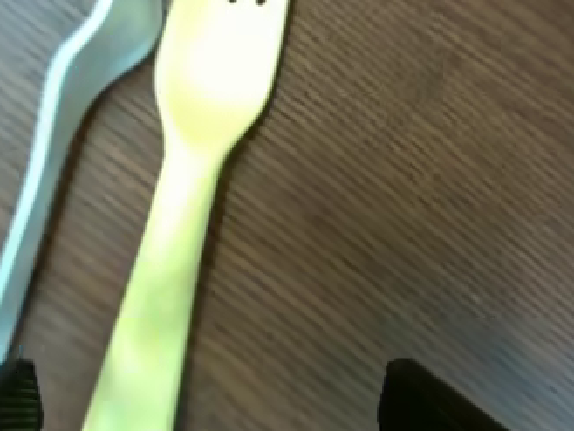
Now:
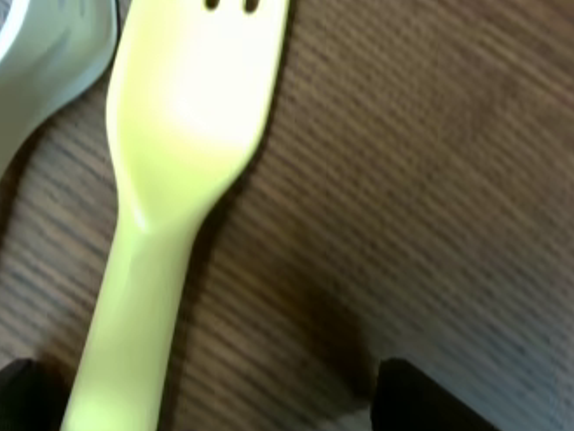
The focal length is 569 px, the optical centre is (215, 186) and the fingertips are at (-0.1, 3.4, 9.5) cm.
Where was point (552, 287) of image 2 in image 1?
[488, 212]
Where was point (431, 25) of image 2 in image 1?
[395, 14]
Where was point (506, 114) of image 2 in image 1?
[452, 80]
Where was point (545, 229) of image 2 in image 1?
[483, 168]
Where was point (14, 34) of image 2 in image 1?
[104, 14]
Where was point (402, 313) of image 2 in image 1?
[375, 232]
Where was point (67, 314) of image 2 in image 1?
[122, 233]
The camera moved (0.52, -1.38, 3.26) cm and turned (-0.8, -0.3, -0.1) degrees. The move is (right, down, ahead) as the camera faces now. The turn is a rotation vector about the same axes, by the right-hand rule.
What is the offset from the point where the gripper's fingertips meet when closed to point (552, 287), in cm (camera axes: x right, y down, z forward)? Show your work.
In image 1: (488, 212)
Lens distortion: small
With the camera's turn undone = (488, 212) rotated by (0.8, 0.3, 0.1) degrees = (491, 205)
Parallax in y = 205 − 287 = -82 px
Pixels from centre = 205 − 186 = 19 px
Depth = (focal length × move down − pixels from centre × move ahead) / parallax = (569 × (-1.38) − 19 × 3.26) / (-82) = (-785.22 − 61.94) / (-82) = -847.16 / (-82) = 10.3 cm
Right of the camera = (x − centre x) × depth / focal length = (552 − 215) × 10.3 / 569 = 6.1 cm
Down from the camera = (y − centre y) × depth / focal length = (287 − 186) × 10.3 / 569 = 1.8 cm
Offset = (right, down, depth) − fingertips = (6.1, 1.8, 10.3) − (-0.1, 3.4, 9.5) = (6.2, -1.6, 0.8) cm
Would closing now pinch that exact spot? no
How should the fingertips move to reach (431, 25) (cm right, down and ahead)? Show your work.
In image 1: (395, 14)
Lens distortion: small
With the camera's turn undone = (395, 14) rotated by (0.8, 0.3, 0.1) degrees = (399, 5)
Parallax in x = 399 − 431 = -32 px
Pixels from centre = 399 − 215 = 184 px
Depth = (focal length × move right − pixels from centre × move ahead) / parallax = (569 × 0.52 − 184 × 3.26) / (-32) = (295.88 − 599.84) / (-32) = -303.96 / (-32) = 9.5 cm
Right of the camera = (x − centre x) × depth / focal length = (431 − 215) × 9.5 / 569 = 3.6 cm
Down from the camera = (y − centre y) × depth / focal length = (25 − 186) × 9.5 / 569 = -2.7 cm
Offset = (right, down, depth) − fingertips = (3.6, -2.7, 9.5) − (-0.1, 3.4, 9.5) = (3.7, -6.1, 0.0) cm
Would closing now pinch that exact spot? no
